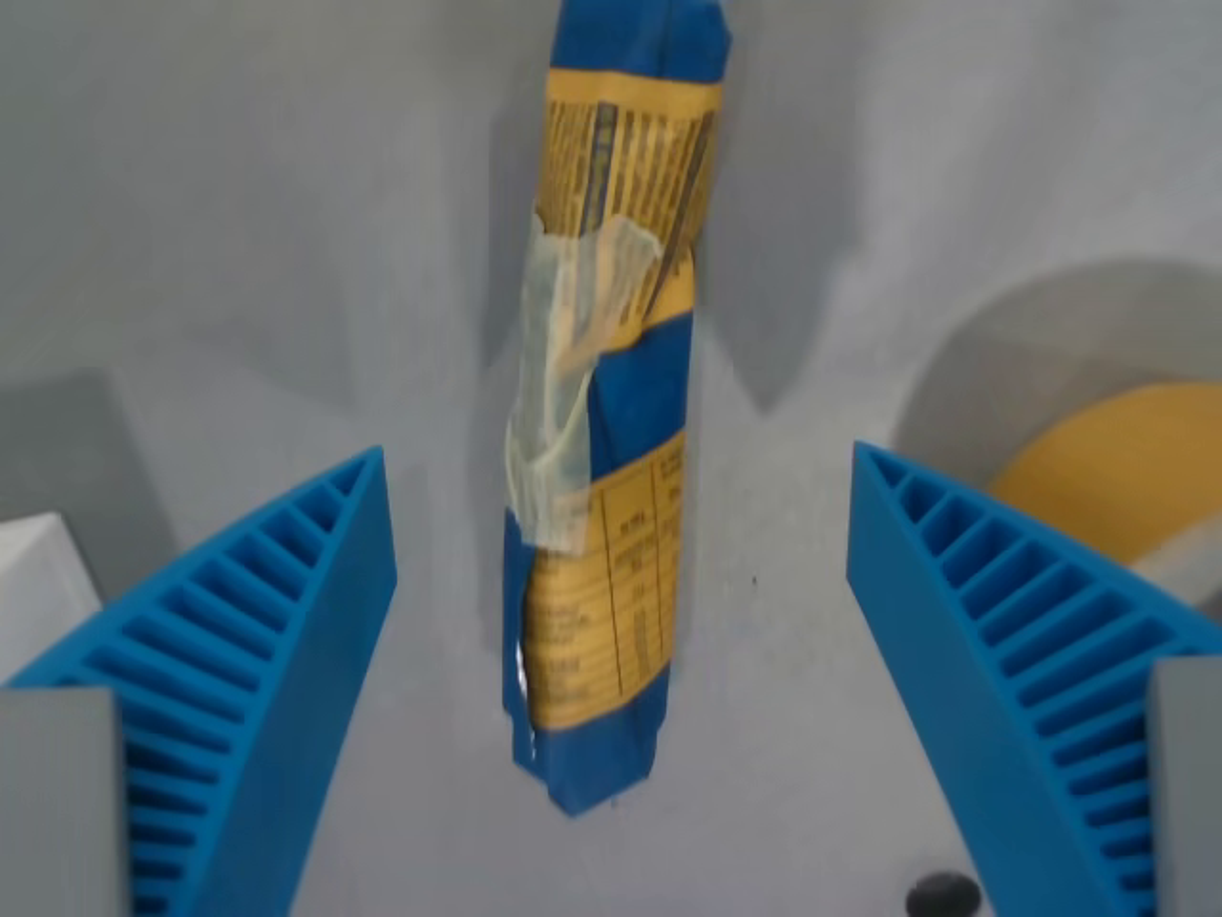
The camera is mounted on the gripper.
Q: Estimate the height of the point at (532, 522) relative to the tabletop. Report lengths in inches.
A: about 1.4 in
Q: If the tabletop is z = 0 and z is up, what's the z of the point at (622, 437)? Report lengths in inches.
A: about 1.1 in
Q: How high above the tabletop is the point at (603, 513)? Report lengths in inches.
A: about 1.3 in
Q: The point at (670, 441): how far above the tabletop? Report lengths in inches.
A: about 0.7 in
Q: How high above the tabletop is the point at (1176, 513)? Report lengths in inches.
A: about 1.8 in
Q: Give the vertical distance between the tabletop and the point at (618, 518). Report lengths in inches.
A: about 1.2 in
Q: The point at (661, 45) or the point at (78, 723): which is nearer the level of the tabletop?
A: the point at (661, 45)
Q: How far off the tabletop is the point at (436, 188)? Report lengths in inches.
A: about 0.0 in
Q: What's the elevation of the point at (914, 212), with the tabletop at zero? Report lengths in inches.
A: about 0.0 in
